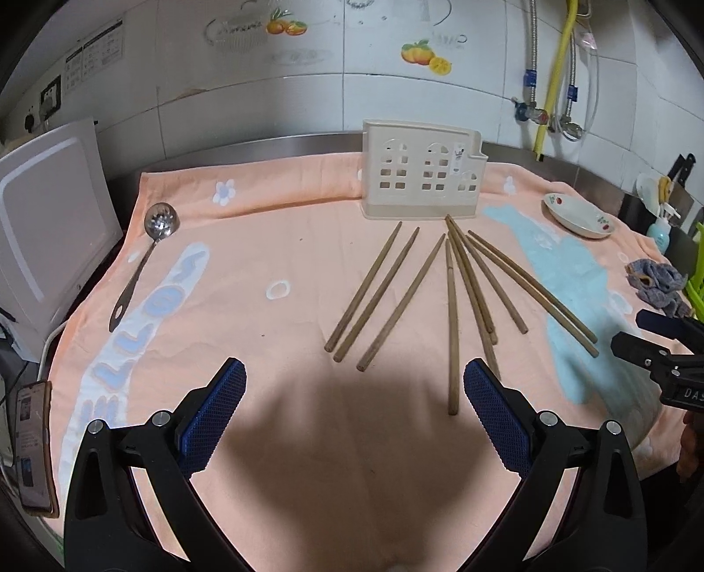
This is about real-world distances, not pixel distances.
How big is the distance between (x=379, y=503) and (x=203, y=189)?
0.477m

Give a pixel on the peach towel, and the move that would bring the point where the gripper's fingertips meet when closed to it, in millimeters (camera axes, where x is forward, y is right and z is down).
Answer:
(273, 247), offset (198, -102, -82)

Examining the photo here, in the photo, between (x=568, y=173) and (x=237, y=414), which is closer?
(x=237, y=414)

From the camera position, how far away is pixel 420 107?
40.5 centimetres

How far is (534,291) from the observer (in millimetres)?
263

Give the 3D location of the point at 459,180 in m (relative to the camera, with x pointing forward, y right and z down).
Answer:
(0.367, 0.158, -0.157)

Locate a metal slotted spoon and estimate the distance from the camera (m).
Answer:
(145, 260), 0.313 m

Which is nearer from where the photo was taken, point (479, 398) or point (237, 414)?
point (479, 398)

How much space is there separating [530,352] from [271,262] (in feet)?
0.943

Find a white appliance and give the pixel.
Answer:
[49,220]

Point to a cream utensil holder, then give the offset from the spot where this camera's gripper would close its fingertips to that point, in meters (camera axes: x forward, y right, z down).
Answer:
(423, 176), offset (0.225, 0.097, -0.188)

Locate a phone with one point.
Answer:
[33,445]

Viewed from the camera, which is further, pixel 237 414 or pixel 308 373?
pixel 308 373

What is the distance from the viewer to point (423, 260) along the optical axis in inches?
12.22

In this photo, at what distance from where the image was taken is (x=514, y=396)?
0.247 feet

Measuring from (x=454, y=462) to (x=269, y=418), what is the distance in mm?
126

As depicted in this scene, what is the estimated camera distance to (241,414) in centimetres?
16.2

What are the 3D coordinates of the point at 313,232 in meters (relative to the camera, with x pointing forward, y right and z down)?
(0.356, -0.054, -0.069)

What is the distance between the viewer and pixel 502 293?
0.850 feet

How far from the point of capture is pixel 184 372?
18.3cm

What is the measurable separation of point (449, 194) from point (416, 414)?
32.6cm

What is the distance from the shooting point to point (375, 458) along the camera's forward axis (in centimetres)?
14.3
